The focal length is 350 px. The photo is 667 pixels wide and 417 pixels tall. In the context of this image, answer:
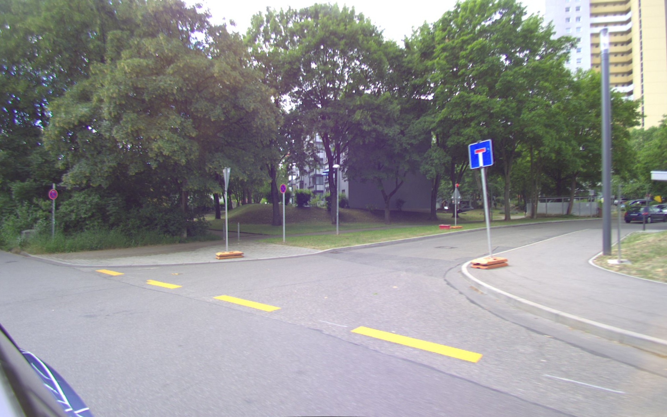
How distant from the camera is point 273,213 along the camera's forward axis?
113ft

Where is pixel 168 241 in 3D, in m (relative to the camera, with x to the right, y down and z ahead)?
(-8.11, 1.68, 17.57)

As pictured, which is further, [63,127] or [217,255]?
[63,127]

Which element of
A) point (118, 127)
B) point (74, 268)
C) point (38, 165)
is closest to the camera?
point (74, 268)

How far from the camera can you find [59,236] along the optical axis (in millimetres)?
14832

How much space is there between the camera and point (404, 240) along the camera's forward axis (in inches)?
676

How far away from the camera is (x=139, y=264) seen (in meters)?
10.6

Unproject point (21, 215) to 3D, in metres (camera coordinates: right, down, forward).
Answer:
(-14.13, 0.37, 15.95)

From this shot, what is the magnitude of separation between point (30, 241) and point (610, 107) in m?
21.0

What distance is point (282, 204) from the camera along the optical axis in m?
42.8

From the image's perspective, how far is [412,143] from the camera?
31.8m

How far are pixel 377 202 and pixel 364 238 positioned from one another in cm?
2706

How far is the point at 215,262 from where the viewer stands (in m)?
10.8

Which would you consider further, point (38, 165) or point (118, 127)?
point (38, 165)

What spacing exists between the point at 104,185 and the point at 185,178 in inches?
148

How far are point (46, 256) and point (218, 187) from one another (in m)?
6.86

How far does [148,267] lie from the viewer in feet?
33.4

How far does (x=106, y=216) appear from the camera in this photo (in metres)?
17.4

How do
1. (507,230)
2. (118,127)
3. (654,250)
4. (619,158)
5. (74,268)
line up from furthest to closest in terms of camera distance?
(619,158)
(507,230)
(118,127)
(74,268)
(654,250)

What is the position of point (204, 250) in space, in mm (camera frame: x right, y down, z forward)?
(-4973, 1686, 13859)

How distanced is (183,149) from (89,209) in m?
6.21

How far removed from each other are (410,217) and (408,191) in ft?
14.1

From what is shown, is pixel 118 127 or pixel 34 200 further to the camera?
pixel 34 200
